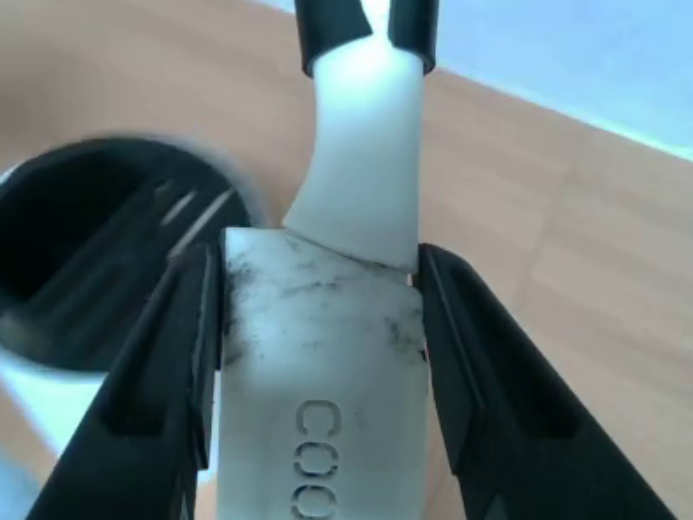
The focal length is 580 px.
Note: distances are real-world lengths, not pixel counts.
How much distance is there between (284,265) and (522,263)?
1.543 ft

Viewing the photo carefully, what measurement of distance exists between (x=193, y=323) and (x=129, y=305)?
0.17 metres

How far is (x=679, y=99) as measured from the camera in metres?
0.65

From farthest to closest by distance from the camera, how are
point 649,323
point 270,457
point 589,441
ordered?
point 649,323
point 270,457
point 589,441

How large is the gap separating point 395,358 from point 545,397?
39 millimetres

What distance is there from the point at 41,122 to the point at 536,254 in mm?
517

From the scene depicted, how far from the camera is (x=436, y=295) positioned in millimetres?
116

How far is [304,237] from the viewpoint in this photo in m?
0.13

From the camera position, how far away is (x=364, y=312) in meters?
0.12

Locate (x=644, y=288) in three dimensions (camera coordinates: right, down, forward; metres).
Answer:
(0.269, 0.026, 0.566)

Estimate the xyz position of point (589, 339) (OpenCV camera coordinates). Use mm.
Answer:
(206, 69, 524)

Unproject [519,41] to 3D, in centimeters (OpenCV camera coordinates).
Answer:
(18.5, -23.9, 66.7)

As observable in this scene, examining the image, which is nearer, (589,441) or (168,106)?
(589,441)

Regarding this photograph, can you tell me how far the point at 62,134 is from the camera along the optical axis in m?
0.57

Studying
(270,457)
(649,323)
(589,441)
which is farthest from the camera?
(649,323)

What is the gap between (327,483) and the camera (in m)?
0.12

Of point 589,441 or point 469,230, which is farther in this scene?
point 469,230

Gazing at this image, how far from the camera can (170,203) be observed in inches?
11.31

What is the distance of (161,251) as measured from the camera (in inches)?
10.63

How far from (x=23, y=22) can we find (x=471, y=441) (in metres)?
0.78

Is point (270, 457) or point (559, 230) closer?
point (270, 457)

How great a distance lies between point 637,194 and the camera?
2.090ft

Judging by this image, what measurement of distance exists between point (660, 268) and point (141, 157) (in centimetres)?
49.3
